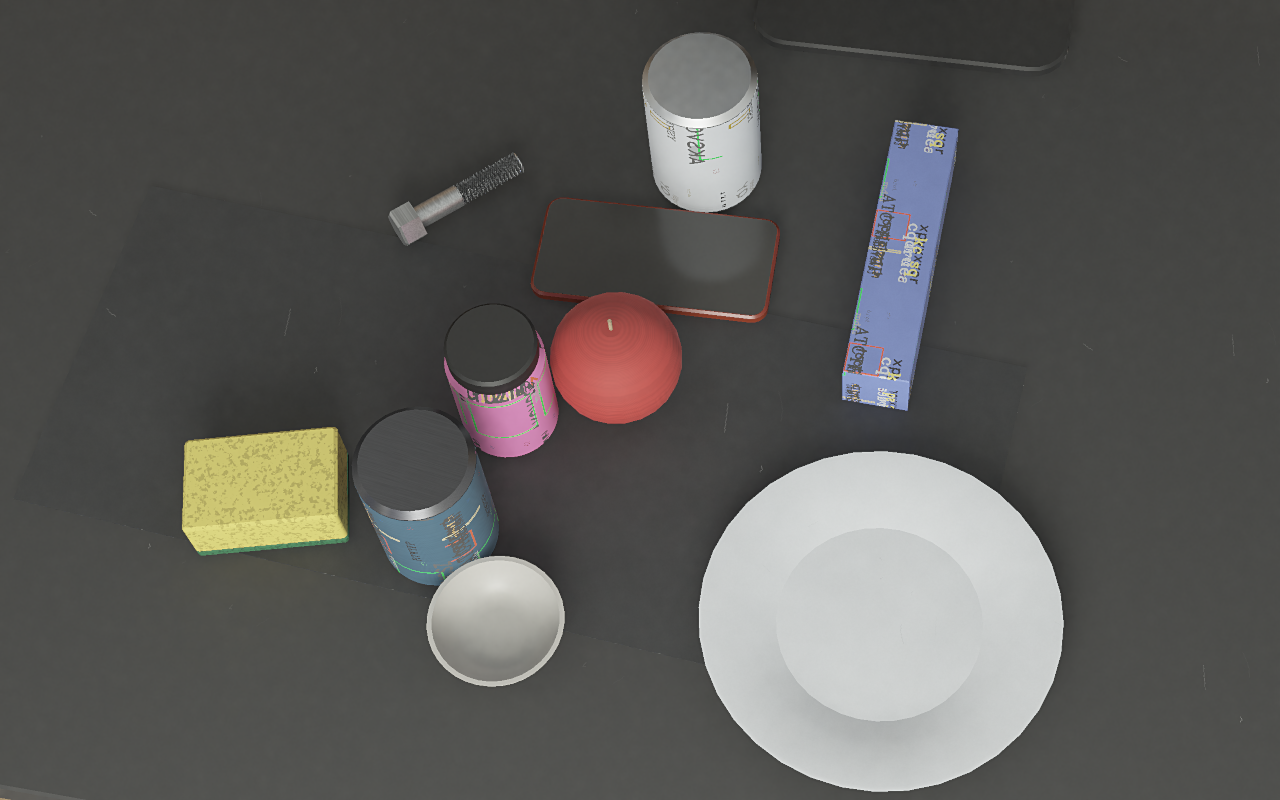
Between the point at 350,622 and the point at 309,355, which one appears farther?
the point at 309,355

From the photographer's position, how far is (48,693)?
1347mm

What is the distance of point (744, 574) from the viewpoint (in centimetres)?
133.4

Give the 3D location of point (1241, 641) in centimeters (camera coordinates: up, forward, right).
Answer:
(-14.5, 130.5, 36.1)

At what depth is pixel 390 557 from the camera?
4.412ft

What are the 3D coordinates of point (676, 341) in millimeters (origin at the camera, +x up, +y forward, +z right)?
(37, 1364, 23)

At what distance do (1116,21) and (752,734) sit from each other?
0.58 m

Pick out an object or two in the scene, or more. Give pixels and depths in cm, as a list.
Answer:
- phone [657,258]: 144.4 cm
- bowl [495,621]: 134.1 cm

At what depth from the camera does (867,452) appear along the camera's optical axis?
1.36 meters

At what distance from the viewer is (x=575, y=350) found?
4.417 feet

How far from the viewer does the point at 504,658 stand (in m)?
1.33

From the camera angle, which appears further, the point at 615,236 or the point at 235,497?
the point at 615,236

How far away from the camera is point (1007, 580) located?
1321mm

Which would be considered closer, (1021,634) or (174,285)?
(1021,634)

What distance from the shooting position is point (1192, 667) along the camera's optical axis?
1.30 meters

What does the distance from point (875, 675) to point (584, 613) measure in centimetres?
18.3

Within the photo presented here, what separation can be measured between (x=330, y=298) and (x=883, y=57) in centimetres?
41.6

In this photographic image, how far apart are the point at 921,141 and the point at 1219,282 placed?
21.4 cm
